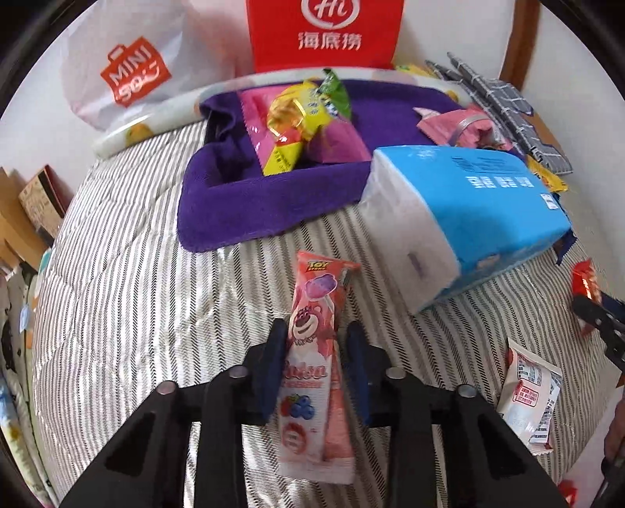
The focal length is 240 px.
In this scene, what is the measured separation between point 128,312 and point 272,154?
154 mm

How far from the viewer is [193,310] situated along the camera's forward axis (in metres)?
0.128

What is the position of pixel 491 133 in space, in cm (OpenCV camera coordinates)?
(18.4, -14.0, 17.4)

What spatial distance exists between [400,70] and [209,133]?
1.161 ft

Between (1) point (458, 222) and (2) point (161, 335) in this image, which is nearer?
(1) point (458, 222)

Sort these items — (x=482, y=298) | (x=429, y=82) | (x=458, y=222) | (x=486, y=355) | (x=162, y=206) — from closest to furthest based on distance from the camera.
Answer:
(x=458, y=222)
(x=486, y=355)
(x=482, y=298)
(x=162, y=206)
(x=429, y=82)

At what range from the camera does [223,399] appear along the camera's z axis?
0.062 m

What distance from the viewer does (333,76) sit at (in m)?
0.176

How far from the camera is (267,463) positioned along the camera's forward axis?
0.087 meters

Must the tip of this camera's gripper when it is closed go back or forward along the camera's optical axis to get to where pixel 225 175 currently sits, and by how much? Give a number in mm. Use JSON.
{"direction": "forward", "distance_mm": 29}

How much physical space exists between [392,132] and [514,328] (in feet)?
0.740

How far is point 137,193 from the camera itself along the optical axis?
0.611ft

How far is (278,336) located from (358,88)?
0.323 meters

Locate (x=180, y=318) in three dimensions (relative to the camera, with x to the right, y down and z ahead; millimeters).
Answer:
(-82, 31, 126)

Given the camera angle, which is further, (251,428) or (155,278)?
(155,278)

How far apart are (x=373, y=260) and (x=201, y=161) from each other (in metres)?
0.134

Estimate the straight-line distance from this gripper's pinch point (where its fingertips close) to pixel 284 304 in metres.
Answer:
0.022

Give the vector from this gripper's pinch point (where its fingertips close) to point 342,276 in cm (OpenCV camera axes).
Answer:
(1.4, -2.9, 0.2)

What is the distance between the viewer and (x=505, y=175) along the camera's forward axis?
114 mm

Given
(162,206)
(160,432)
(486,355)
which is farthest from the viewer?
(162,206)

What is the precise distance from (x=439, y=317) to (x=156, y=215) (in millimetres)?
228

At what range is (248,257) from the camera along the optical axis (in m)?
0.148

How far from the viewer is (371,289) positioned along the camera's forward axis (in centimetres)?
13.8

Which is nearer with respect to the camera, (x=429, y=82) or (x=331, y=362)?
(x=331, y=362)

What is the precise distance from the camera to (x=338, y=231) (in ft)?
0.523

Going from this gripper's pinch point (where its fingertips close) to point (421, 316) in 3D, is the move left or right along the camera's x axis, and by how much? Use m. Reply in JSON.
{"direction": "right", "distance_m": 0.061}

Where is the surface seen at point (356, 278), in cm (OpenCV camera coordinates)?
(2.4, 0.8, 14.2)
